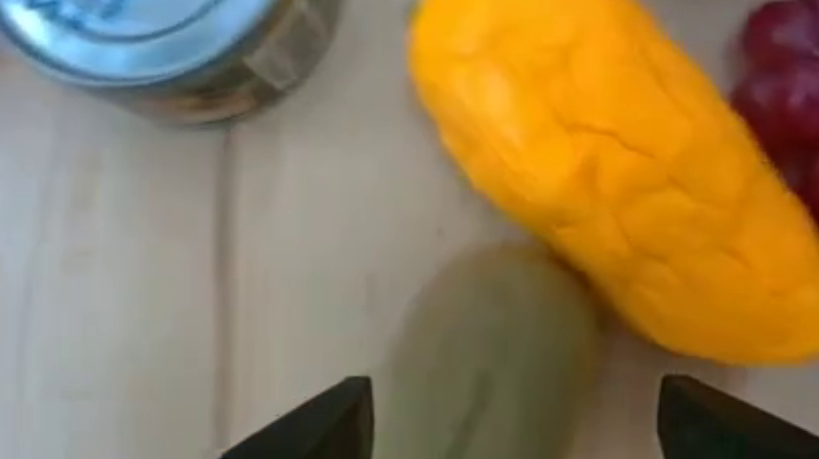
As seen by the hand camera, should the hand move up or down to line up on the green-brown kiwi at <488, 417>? down
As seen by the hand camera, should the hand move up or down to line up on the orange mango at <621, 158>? up
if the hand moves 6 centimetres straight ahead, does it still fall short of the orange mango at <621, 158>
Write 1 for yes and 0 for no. 0
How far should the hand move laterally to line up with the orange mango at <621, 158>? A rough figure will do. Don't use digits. right two centimetres
